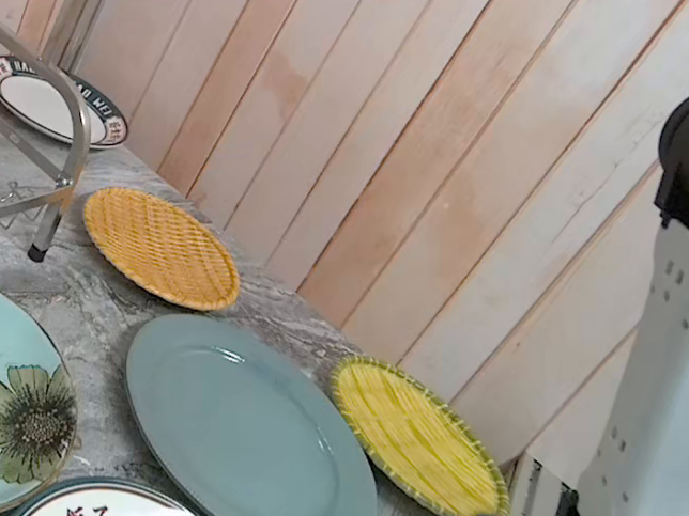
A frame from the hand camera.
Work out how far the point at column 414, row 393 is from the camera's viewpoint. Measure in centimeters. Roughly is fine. 79
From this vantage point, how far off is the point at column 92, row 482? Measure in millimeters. 444
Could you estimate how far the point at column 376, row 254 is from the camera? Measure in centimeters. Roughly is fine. 90
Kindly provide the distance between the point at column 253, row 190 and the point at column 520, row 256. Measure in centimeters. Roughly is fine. 30
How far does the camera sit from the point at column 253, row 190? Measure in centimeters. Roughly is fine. 93
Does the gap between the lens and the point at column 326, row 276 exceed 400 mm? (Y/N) Y.
